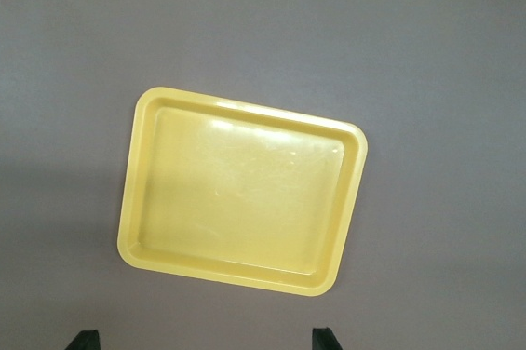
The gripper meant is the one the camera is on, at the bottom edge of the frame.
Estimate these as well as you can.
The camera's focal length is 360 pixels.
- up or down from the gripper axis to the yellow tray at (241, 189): up
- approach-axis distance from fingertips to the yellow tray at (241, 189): 0.39 meters
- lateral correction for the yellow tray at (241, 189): right
